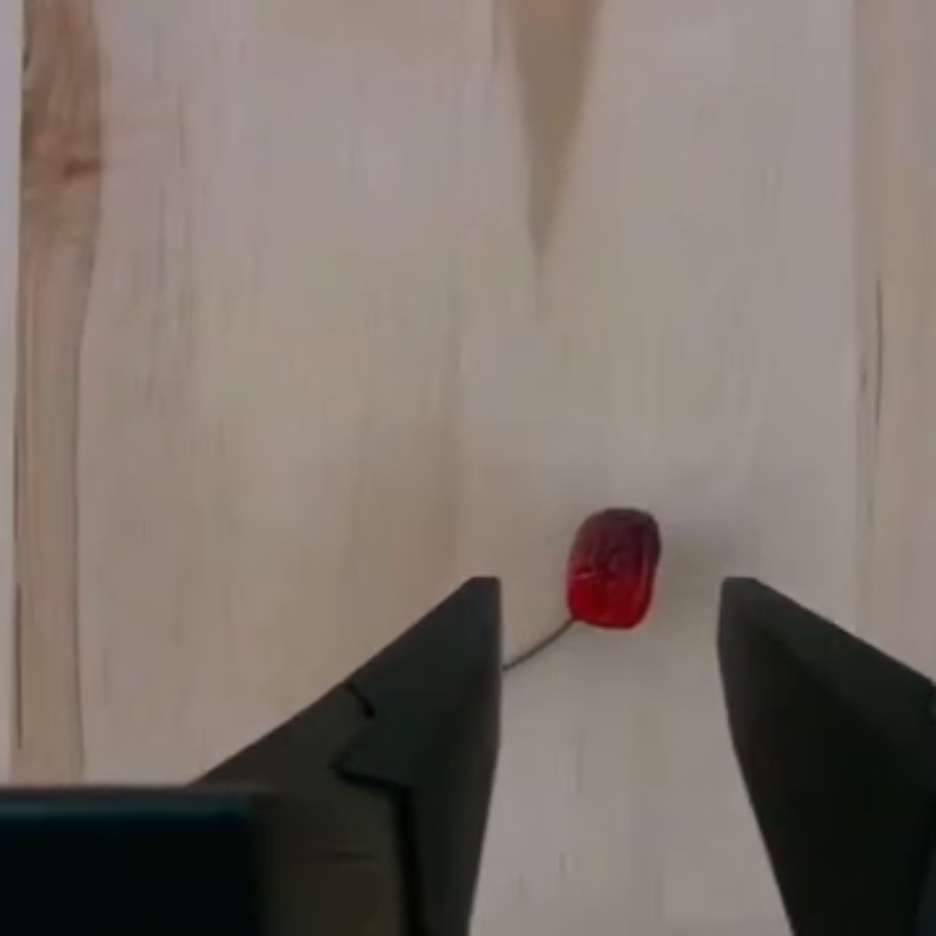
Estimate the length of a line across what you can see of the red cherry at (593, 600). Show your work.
True size ≈ 1.6 cm
Edge pixels: (565, 585), (638, 625)
Size in the image = √((638 − 565)² + (625 − 585)²) = 83 px
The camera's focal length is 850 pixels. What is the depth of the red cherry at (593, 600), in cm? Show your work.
Distance from the camera = focal length × true size ÷ size in the image = 850 × 1.6 ÷ 83 = 16.4 cm
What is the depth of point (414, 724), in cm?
6.7
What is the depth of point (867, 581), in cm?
19.0
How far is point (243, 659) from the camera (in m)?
0.17
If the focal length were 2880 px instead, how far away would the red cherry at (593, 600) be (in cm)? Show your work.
Distance from the camera = focal length × true size ÷ size in the image = 2880 × 1.6 ÷ 83 = 55.5 cm
